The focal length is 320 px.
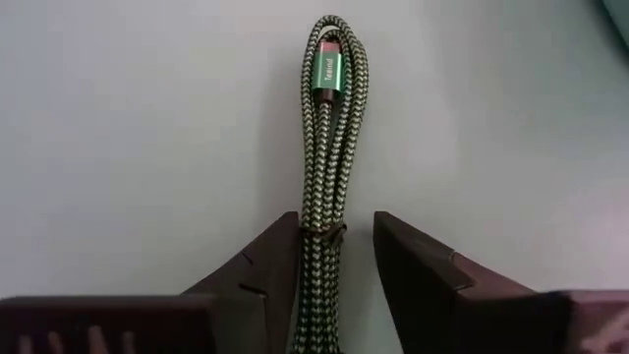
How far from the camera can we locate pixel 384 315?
0.10 m

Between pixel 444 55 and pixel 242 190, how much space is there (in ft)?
0.32

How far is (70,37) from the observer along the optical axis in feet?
0.42

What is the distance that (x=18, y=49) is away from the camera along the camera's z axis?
0.13 m

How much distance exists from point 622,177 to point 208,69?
0.16 metres

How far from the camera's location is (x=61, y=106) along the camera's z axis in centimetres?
11.9

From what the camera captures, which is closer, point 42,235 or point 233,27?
point 42,235

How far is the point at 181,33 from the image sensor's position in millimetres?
130

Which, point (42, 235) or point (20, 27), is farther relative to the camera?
point (20, 27)

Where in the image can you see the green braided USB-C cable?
(332,147)

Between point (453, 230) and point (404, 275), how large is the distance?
0.113 feet

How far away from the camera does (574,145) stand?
0.381 ft

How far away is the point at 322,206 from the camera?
0.320 ft

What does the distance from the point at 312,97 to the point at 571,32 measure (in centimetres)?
11.7

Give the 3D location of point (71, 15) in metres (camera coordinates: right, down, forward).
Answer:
(-0.101, -0.066, 0.133)

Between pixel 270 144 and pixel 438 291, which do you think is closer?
pixel 438 291

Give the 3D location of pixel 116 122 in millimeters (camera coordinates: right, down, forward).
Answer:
(-72, -19, 117)

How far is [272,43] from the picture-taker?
129mm
